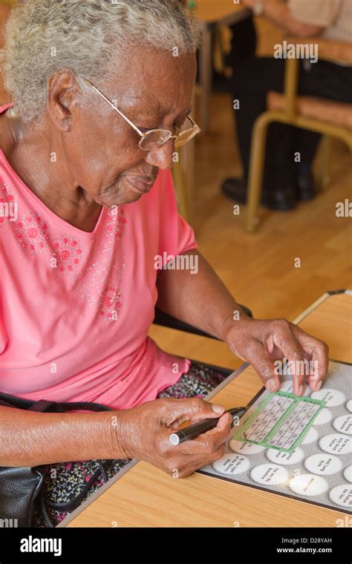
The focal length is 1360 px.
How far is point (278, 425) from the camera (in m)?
1.963
